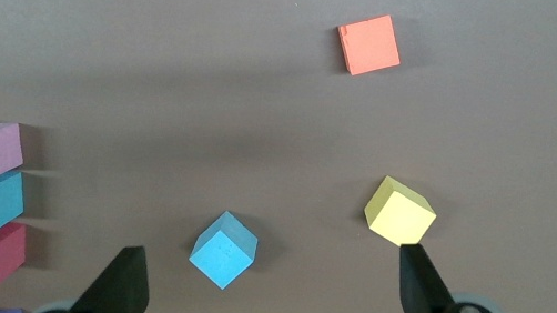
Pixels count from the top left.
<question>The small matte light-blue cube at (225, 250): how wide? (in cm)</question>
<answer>7.7 cm</answer>
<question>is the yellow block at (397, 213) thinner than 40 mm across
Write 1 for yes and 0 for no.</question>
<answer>0</answer>
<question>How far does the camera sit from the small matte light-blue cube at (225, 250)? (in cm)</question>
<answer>54.7 cm</answer>
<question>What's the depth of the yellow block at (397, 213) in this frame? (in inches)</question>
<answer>21.1 in</answer>
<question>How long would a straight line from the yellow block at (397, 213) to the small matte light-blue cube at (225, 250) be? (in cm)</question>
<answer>22.3 cm</answer>
